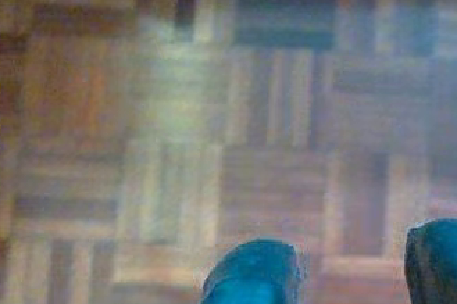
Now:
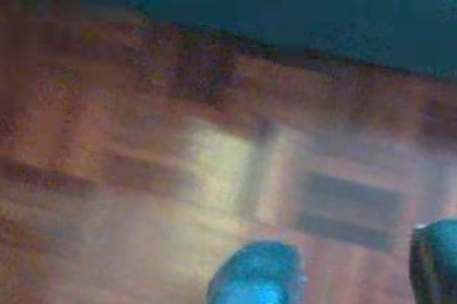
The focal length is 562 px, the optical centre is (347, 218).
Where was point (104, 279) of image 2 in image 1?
[55, 139]
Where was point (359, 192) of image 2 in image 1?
[294, 1]
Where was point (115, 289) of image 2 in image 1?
[68, 146]
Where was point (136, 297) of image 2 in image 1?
[91, 149]
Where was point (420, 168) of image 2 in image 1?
out of view
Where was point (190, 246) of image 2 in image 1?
[135, 87]
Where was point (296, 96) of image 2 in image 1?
out of view
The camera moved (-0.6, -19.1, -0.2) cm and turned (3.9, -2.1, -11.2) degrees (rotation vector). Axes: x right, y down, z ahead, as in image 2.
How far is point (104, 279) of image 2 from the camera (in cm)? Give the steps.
In image 1: (55, 139)
Lens distortion: small
Without the rotation = (55, 139) rotated by (-3.9, 2.1, 11.2) degrees = (100, 127)
Parallax in y = 127 - 279 = -152 px
Pixels from centre = 127 - 218 = -91 px
Depth = (focal length × move down - pixels from centre × move ahead) / parallax = (562 × (-19.1) - (-91) × (-0.2)) / (-152) = (-10734.2 - 18.2) / (-152) = -10752.4 / (-152) = 70.7 cm
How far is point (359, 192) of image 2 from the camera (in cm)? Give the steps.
In image 1: (294, 1)
Lens distortion: small
Without the rotation = (294, 1) rotated by (-3.9, 2.1, 11.2) degrees = (354, 40)
Parallax in y = 40 - 192 = -152 px
Pixels from centre = 40 - 218 = -178 px
Depth = (focal length × move down - pixels from centre × move ahead) / parallax = (562 × (-19.1) - (-178) × (-0.2)) / (-152) = (-10734.2 - 35.6) / (-152) = -10769.8 / (-152) = 70.9 cm
